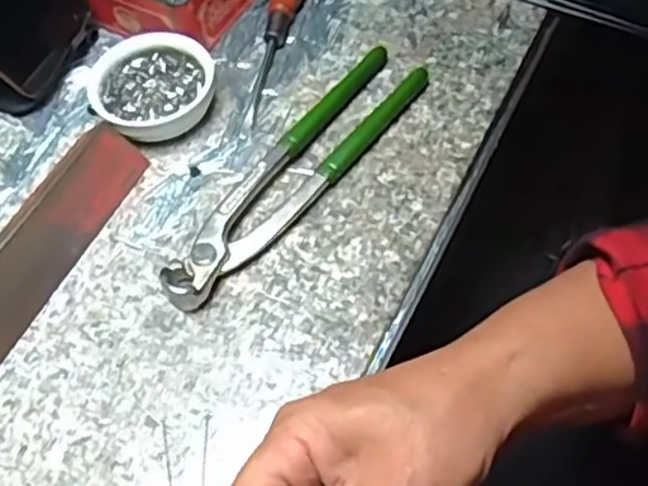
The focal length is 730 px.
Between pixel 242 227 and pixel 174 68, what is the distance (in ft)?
0.39

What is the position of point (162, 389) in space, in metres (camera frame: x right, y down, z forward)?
(-0.076, 0.068, 0.348)

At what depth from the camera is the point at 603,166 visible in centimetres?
89.6

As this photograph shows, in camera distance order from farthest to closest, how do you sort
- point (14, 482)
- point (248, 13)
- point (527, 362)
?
point (248, 13)
point (14, 482)
point (527, 362)

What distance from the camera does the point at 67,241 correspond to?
38.4 centimetres

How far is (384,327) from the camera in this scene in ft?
1.19

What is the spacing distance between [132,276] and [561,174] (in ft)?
2.20

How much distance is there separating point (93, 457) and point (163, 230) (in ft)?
0.39

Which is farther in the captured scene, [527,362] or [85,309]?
[85,309]

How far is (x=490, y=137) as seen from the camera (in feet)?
1.40

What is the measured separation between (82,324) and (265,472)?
14.6cm

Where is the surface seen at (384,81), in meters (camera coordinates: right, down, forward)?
(0.037, -0.100, 0.445)

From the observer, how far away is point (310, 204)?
0.40 m

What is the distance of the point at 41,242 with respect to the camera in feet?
1.24

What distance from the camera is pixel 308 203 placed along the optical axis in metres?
0.40

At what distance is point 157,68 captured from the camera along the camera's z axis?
441mm

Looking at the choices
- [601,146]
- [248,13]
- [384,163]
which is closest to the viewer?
[384,163]

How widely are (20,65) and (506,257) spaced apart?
694 mm

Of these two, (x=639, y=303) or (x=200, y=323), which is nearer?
(x=639, y=303)

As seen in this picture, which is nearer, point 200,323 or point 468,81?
point 200,323

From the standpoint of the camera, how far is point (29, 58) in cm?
42.9

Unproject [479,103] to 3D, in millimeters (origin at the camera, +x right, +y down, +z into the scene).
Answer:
(92, -84, 432)

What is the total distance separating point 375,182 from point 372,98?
0.06 m
